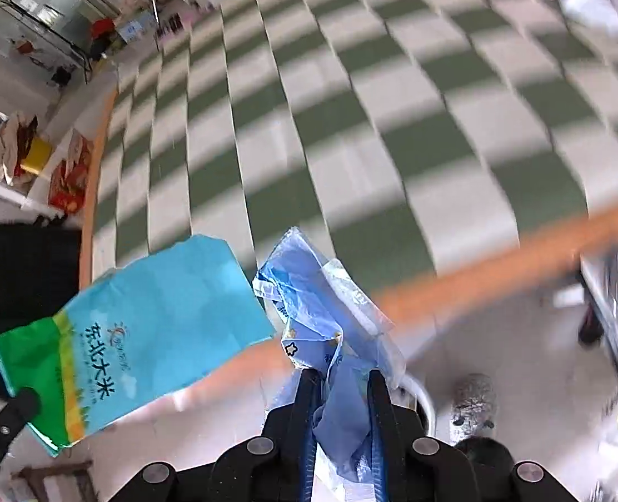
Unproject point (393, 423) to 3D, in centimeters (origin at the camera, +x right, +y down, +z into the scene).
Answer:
(2.2, 4.6, 8.1)

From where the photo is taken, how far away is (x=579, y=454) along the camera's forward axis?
609 mm

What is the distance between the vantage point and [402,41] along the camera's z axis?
1.132 ft

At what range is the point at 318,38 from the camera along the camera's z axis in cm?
40.4

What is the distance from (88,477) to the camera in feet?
4.350

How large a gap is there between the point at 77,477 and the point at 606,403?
2.476m

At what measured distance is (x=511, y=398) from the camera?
2.487 feet

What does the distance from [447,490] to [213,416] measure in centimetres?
124.5

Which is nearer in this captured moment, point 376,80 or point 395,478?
point 395,478

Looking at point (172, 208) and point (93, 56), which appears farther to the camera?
point (93, 56)

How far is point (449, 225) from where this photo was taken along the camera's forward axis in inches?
10.16

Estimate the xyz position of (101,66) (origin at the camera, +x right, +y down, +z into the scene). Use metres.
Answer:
(-2.452, -2.227, 3.051)

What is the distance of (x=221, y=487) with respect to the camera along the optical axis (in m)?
0.058

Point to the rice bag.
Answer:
(144,332)

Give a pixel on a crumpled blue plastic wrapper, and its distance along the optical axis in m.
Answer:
(330, 326), 0.122 m

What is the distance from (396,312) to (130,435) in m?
1.550

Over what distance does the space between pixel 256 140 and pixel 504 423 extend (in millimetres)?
915

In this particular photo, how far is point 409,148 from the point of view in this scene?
29.4 cm
